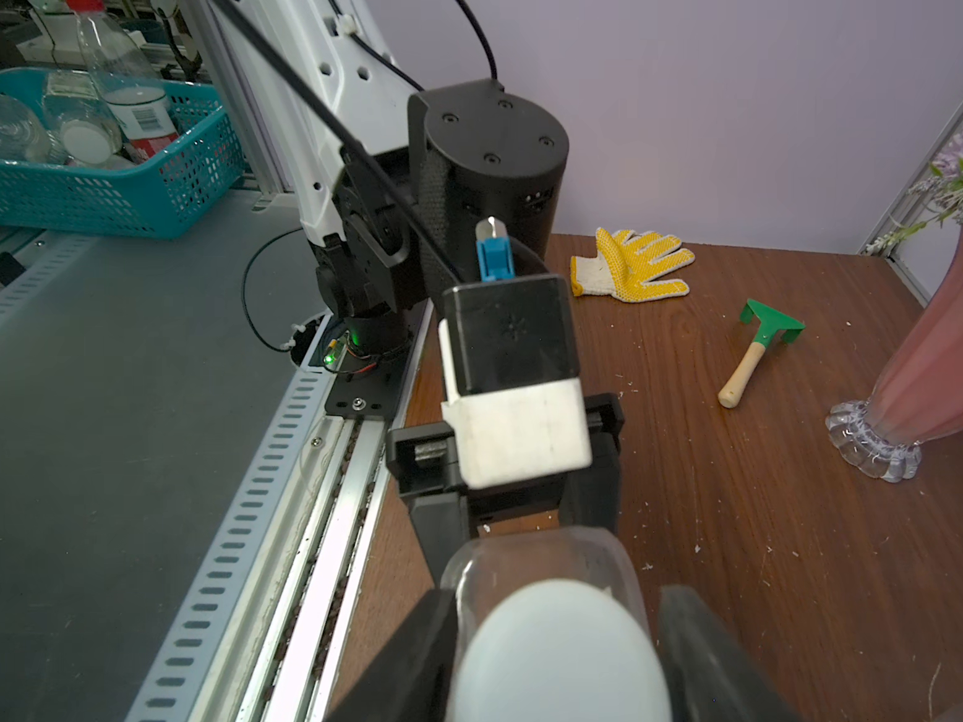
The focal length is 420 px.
distance from camera to the white cap at x=558, y=675 ... 7.1 cm.
left/right shift for the white cap at x=558, y=675 ... Right: 0.3 cm.
